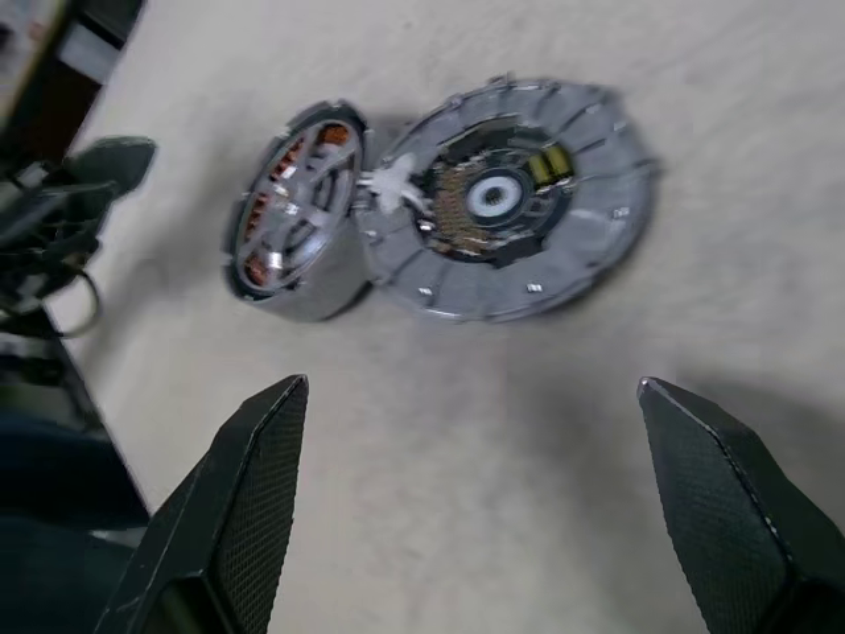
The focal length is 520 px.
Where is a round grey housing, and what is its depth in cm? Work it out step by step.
Pixel: (508, 197)
Edge pixels: (367, 256), (642, 146)
Apparent size = sqrt((642 - 367)^2 + (256 - 146)^2) = 296 px
Real size ≈ 8.6 cm
Distance from the camera = focal length * real size / apparent size = 520 * 8.6 / 296 = 15.1 cm
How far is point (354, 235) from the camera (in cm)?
18.2
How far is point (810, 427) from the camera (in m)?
0.103
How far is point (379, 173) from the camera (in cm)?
18.1
